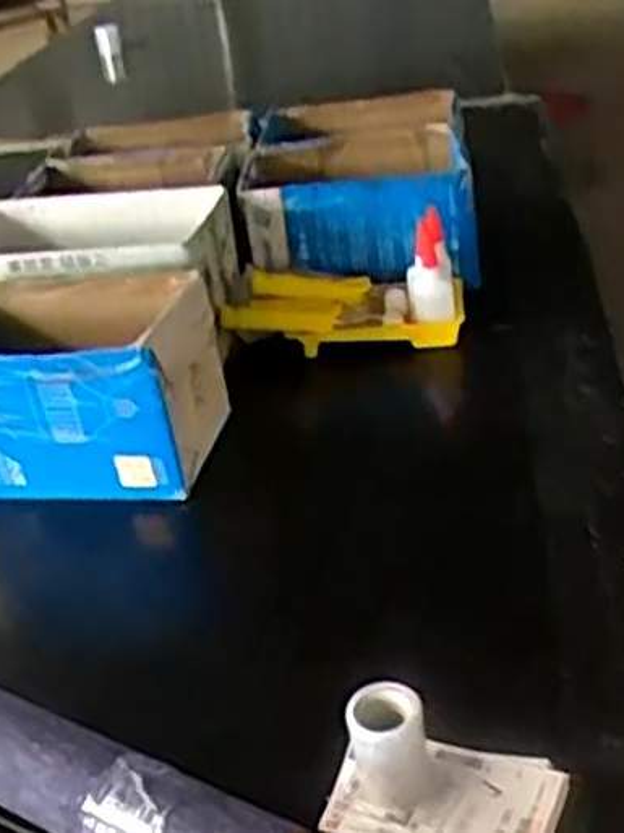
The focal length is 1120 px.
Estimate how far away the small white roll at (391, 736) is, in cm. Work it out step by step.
Edge pixels: (383, 680), (397, 809)
Physical span ≈ 8.2 cm
Span in pixels = sqrt((397 - 383)^2 + (809 - 680)^2) = 130 px
Depth = focal length * physical span / span in pixels = 1120 * 8.2 / 130 = 70.6 cm
